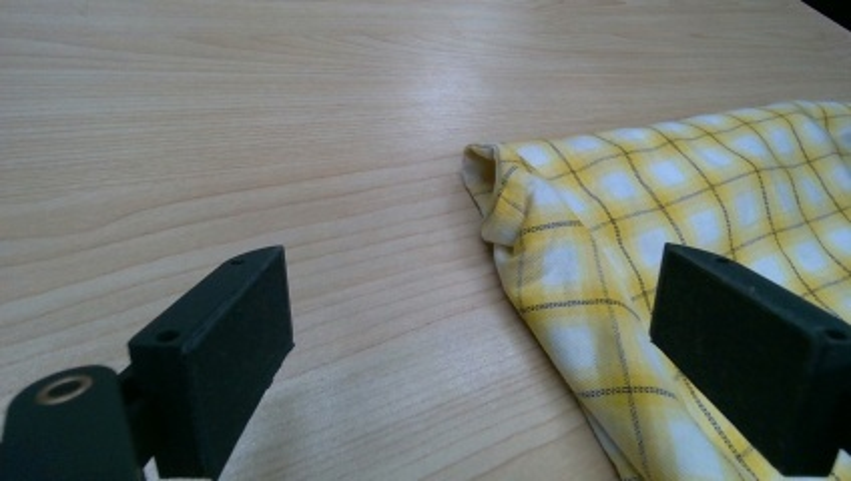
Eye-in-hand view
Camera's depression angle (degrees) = 51
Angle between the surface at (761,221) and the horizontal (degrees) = 31
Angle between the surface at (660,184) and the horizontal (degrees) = 7
